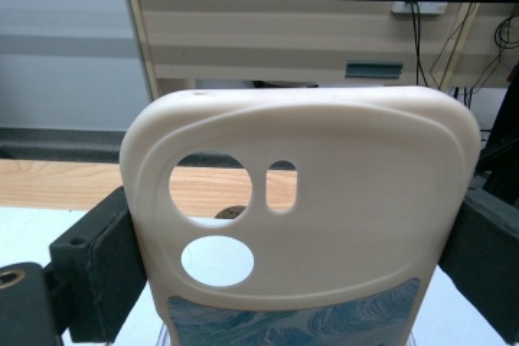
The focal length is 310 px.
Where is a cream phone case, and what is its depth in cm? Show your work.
Pixel: (300, 216)
Edge pixels: (131, 216), (454, 216)
Size in the image = 454 − 131 = 323 px
Real size ≈ 7.7 cm
Depth = focal length × real size / size in the image = 310 × 7.7 / 323 = 7.4 cm
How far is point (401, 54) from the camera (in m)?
1.176
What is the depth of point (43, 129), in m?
1.477
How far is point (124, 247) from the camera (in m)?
0.071
